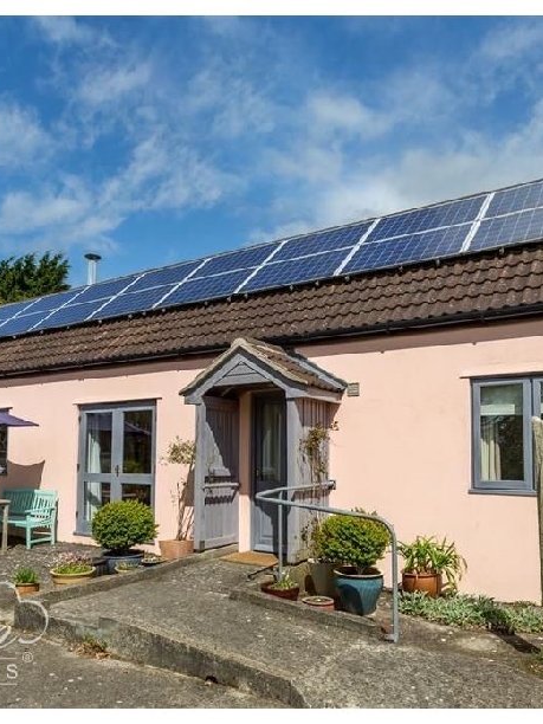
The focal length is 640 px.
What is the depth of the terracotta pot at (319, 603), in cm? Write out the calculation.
Opposite edges: (300, 600), (335, 604)
True size ~ 37.9 cm
Size in the image = sqrt((335 - 300)**2 + (604 - 600)**2) = 35 px
Depth = focal length * true size / size in the image = 640 * 37.9 / 35 = 693.0 cm
